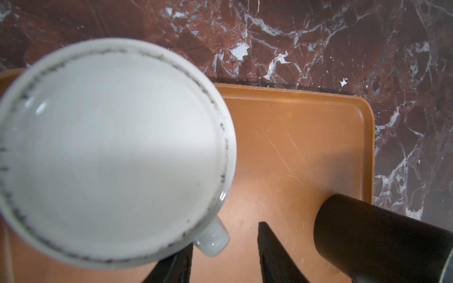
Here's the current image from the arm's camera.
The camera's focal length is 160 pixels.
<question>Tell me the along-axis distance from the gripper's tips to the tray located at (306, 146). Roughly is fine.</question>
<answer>11 centimeters</answer>
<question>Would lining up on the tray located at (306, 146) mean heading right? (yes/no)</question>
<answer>yes</answer>
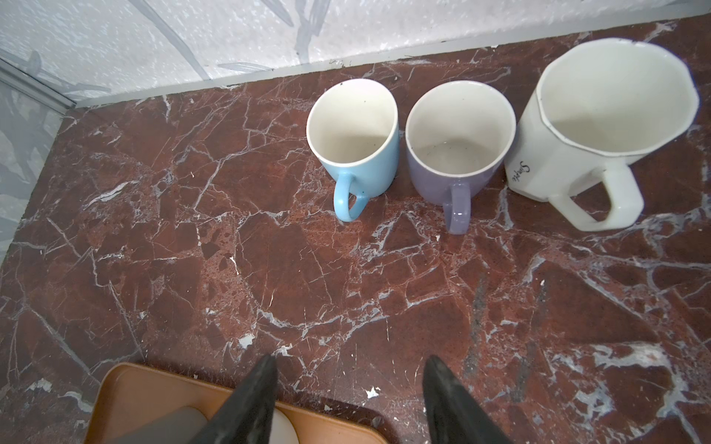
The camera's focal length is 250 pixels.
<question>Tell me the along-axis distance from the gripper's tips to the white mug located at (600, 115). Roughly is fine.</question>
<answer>16 centimeters</answer>
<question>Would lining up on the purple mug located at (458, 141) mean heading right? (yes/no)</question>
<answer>yes</answer>
